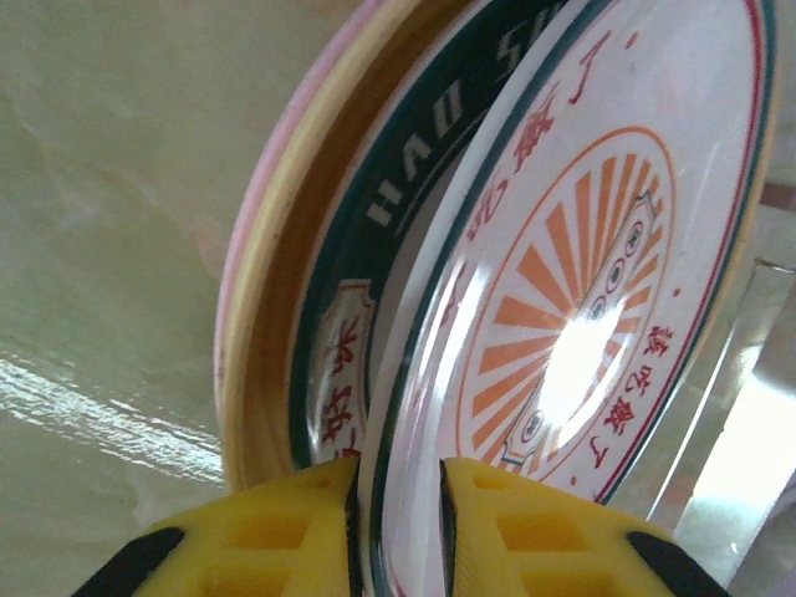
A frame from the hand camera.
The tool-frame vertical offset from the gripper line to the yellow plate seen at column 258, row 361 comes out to 0.024 m up.
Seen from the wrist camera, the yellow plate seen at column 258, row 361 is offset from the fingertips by 0.024 m to the left.
